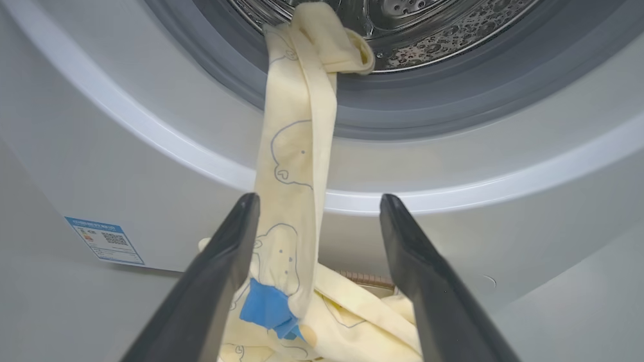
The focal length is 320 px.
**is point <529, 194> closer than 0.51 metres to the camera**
yes

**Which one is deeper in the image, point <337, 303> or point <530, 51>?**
point <337, 303>

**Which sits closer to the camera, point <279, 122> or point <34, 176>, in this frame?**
point <279, 122>

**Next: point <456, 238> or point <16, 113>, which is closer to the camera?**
point <16, 113>

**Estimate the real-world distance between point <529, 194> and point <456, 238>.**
0.086 metres

